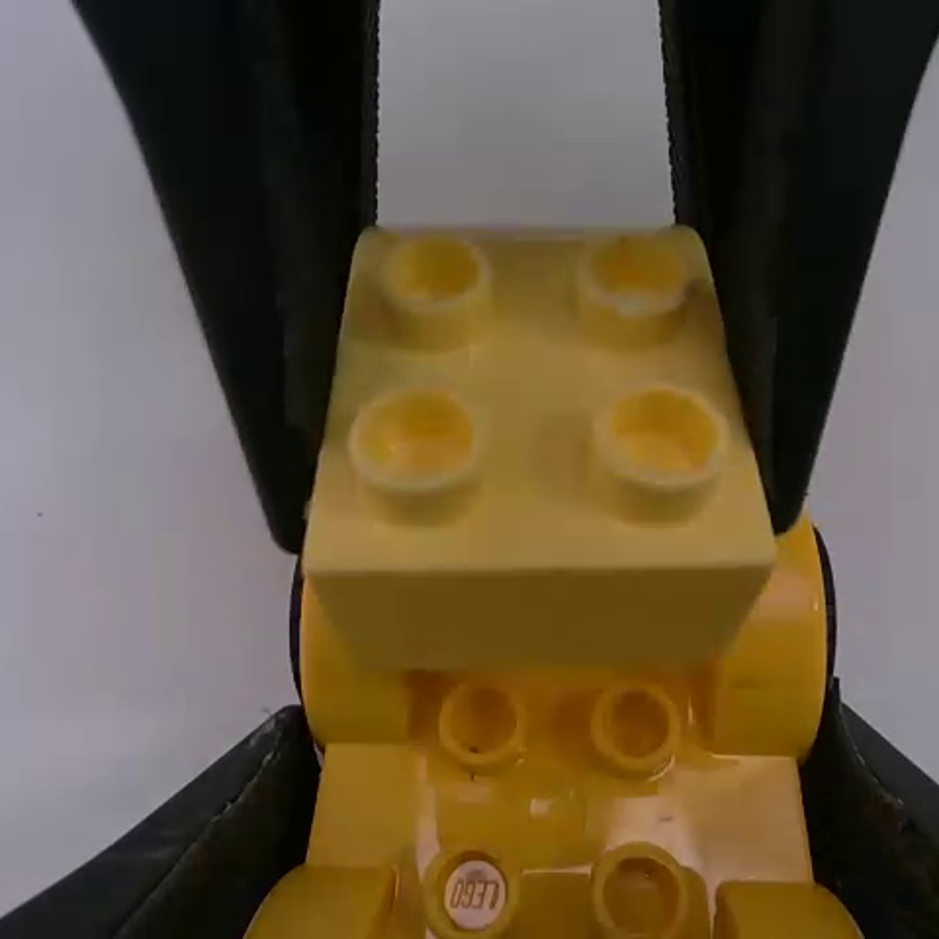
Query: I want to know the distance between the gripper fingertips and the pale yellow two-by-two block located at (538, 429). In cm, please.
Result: approx. 5.0 cm
